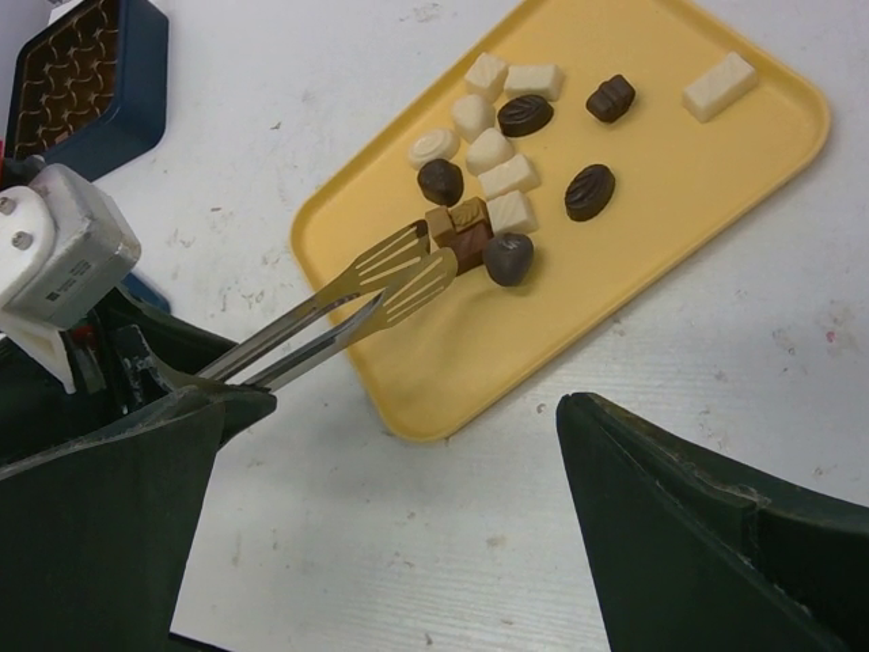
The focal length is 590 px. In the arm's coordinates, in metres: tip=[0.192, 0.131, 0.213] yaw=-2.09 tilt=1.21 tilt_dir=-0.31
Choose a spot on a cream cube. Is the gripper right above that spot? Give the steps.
Cream cube: at (511, 211)
Going straight down, the gripper lands at: (574, 451)
Error right in the picture ≈ -0.023 m
Error up in the picture ≈ 0.148 m
Picture right, in the arm's axes = (cos(yaw), sin(yaw)) = (cos(-2.09), sin(-2.09)) = (-0.496, -0.868)
Picture up, in the arm's axes = (-sin(yaw), cos(yaw)) = (0.868, -0.496)
Move = error right × picture right + error up × picture up = -0.023 × (-0.496, -0.868) + 0.148 × (0.868, -0.496) = (0.140, -0.053) m
New position = tip + move = (0.192, 0.131) + (0.140, -0.053) = (0.332, 0.078) m
Length of the move = √(0.140² + (-0.053)²) = 0.150 m
Lined up (within 0.02 m)? 0.150 ≥ 0.02, so no
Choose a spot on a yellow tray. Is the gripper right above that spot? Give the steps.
Yellow tray: at (455, 356)
Going straight down, the gripper lands at: (574, 451)
Error right in the picture ≈ -0.070 m
Error up in the picture ≈ 0.062 m
Picture right, in the arm's axes = (cos(yaw), sin(yaw)) = (cos(-2.09), sin(-2.09)) = (-0.496, -0.868)
Picture up, in the arm's axes = (-sin(yaw), cos(yaw)) = (0.868, -0.496)
Move = error right × picture right + error up × picture up = -0.070 × (-0.496, -0.868) + 0.062 × (0.868, -0.496) = (0.089, 0.030) m
New position = tip + move = (0.192, 0.131) + (0.089, 0.030) = (0.281, 0.161) m
Length of the move = √(0.089² + 0.030²) = 0.094 m
Lined up (within 0.02 m)? 0.094 ≥ 0.02, so no
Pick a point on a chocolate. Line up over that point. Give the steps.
Chocolate: at (527, 112)
Going straight down, the gripper lands at: (574, 451)
Error right in the picture ≈ -0.009 m
Error up in the picture ≈ 0.217 m
Picture right, in the arm's axes = (cos(yaw), sin(yaw)) = (cos(-2.09), sin(-2.09)) = (-0.496, -0.868)
Picture up, in the arm's axes = (-sin(yaw), cos(yaw)) = (0.868, -0.496)
Move = error right × picture right + error up × picture up = -0.009 × (-0.496, -0.868) + 0.217 × (0.868, -0.496) = (0.193, -0.100) m
New position = tip + move = (0.192, 0.131) + (0.193, -0.100) = (0.385, 0.031) m
Length of the move = √(0.193² + (-0.100)²) = 0.217 m
Lined up already (within 0.02 m)? 0.217 ≥ 0.02, so no
